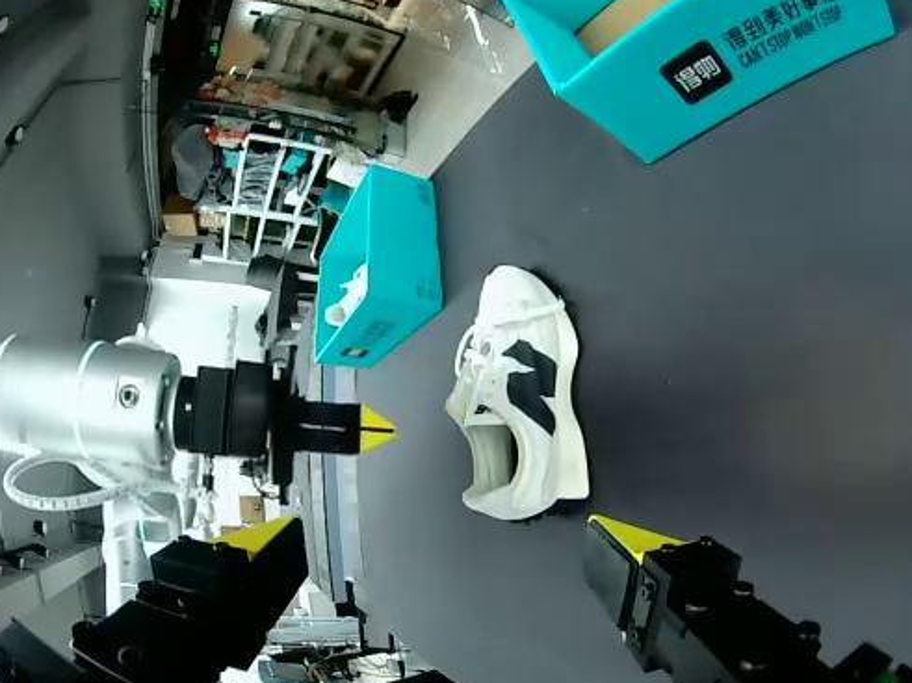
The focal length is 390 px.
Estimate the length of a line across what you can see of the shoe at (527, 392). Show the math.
Actual span ≈ 13.2 cm
Endpoints: (447, 399), (573, 388)
Span in the image = √((573 − 447)² + (399 − 388)²) = 126 px
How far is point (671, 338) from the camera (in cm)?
30.5
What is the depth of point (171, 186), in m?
3.682
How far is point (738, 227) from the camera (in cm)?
24.2
